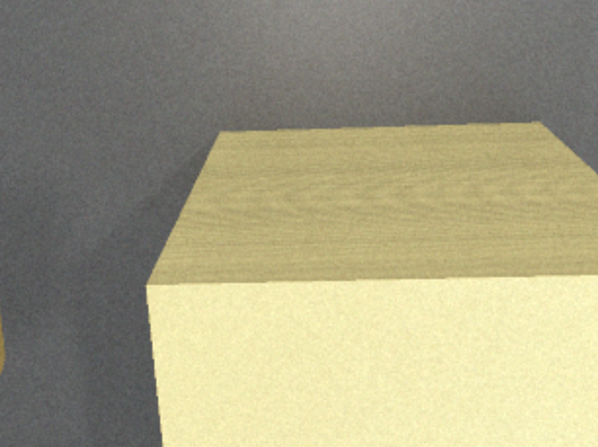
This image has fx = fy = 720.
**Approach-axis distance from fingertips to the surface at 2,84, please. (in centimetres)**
Counting only the direction the gripper points, the surface at 2,84 is ahead of the jaw tips by 4 centimeters.

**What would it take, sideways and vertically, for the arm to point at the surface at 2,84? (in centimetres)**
In the wrist camera view, aligning the jaws with the surface at 2,84 takes a move of 6 centimeters to the left and 3 centimeters up.

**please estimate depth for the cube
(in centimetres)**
Along the camera's viewing axis, the cube is 8 centimeters out.

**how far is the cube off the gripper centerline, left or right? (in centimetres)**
The left/right gap between the gripper fingers and the cube measures 1 centimeter to the right.

